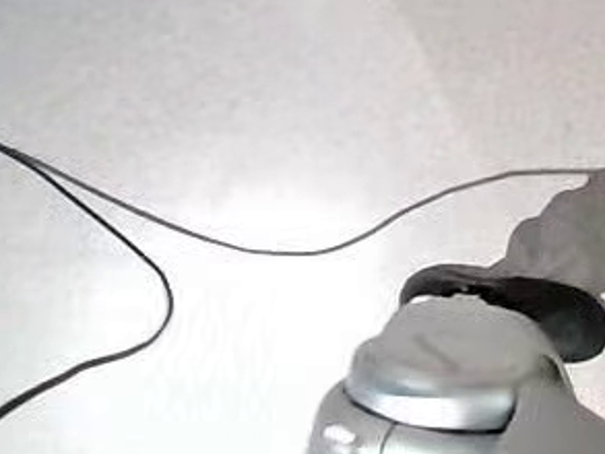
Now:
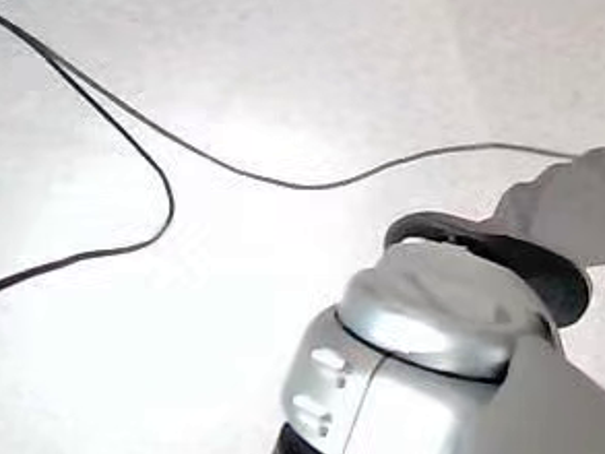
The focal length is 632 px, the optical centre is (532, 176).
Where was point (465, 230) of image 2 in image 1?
[477, 277]
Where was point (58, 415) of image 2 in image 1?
out of view
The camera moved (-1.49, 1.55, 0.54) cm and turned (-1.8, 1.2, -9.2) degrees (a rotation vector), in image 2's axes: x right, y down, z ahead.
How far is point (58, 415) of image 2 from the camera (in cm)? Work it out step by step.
Same point in image 1: out of view, so can't triangulate
Depth by eye ≈ 53.6 cm
